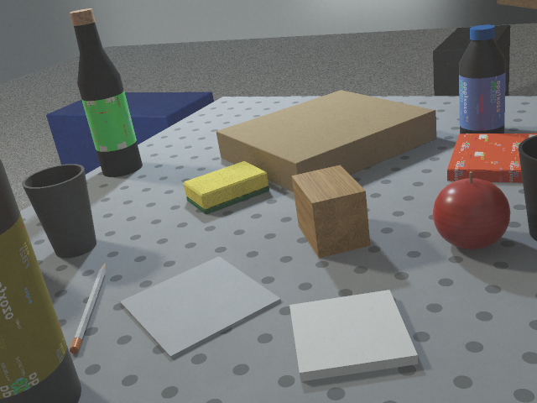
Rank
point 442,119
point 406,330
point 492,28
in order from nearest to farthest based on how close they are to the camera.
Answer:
point 406,330 → point 492,28 → point 442,119

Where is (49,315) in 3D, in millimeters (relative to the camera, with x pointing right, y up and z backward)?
(-153, -80, -421)

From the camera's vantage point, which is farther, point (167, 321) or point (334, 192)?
point (334, 192)

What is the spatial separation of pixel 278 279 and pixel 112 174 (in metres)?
0.408

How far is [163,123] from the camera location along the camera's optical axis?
2.466 metres

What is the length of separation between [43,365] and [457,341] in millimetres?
298

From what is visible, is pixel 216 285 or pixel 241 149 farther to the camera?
pixel 241 149

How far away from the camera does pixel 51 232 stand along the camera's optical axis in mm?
649

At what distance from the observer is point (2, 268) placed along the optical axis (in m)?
0.379

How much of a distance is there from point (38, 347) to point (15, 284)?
0.050 metres

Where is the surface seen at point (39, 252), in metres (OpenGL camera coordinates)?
(-0.263, -0.058, -0.688)

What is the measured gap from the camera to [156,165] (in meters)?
0.896

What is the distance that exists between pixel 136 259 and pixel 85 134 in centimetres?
221.5

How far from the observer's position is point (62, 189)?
62.4cm

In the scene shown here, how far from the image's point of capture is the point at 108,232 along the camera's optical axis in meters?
0.710

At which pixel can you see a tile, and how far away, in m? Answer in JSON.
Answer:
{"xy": [197, 305], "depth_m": 0.538}

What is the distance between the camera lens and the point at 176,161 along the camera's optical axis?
900 millimetres

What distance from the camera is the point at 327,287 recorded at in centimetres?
53.9
